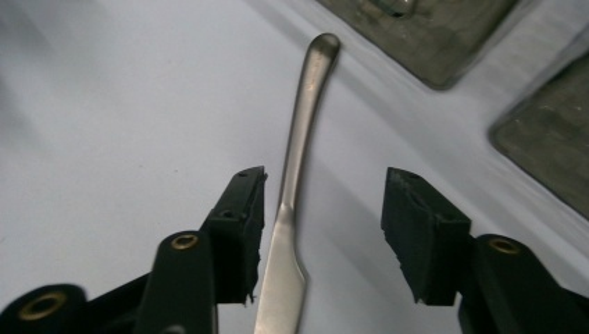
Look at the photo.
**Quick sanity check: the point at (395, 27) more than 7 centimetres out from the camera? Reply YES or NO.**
YES.

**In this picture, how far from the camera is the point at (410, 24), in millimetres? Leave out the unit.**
145

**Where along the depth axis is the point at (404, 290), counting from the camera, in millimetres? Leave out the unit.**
143

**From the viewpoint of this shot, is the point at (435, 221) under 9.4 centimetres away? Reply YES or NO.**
YES.

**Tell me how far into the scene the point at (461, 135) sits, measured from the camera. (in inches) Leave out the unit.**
6.3

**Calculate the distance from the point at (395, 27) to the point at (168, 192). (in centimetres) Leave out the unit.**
15.0

